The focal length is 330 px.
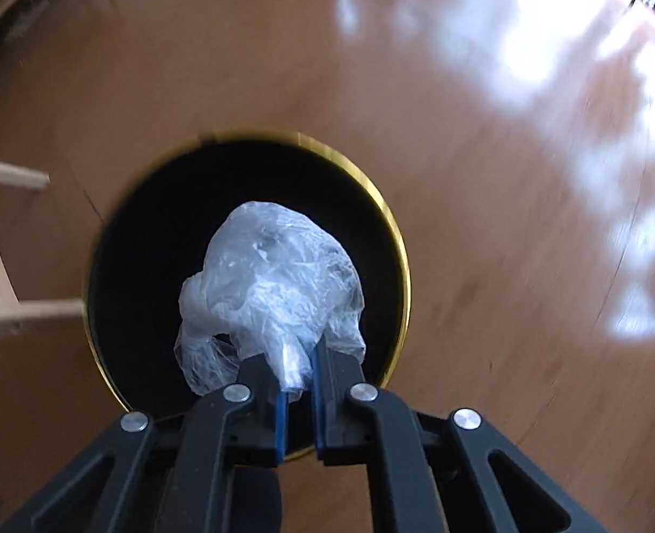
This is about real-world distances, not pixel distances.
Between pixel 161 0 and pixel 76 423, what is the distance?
1059 millimetres

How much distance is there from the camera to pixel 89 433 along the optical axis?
1.382ft

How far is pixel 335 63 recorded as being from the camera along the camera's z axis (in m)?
0.55

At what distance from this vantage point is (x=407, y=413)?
0.08 metres

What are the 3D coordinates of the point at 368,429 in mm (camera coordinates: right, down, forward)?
(11, 41, 75)

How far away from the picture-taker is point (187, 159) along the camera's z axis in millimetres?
235

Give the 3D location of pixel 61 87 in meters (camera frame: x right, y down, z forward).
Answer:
(-0.693, -0.467, 0.553)

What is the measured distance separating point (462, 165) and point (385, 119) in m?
0.16

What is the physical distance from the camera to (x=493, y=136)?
1.749ft

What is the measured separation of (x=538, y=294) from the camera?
0.49 metres

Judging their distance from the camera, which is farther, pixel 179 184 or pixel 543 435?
pixel 543 435

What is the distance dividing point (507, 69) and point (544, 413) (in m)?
0.71

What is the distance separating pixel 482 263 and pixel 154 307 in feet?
1.54

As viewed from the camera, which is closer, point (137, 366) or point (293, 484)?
point (137, 366)

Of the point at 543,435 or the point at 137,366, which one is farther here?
the point at 543,435

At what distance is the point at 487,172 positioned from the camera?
0.52 meters

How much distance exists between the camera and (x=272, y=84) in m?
0.54

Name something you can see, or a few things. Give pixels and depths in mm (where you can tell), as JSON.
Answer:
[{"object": "round black bin", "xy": [137, 274], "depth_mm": 261}, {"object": "clear crumpled plastic bag", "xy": [271, 285]}]
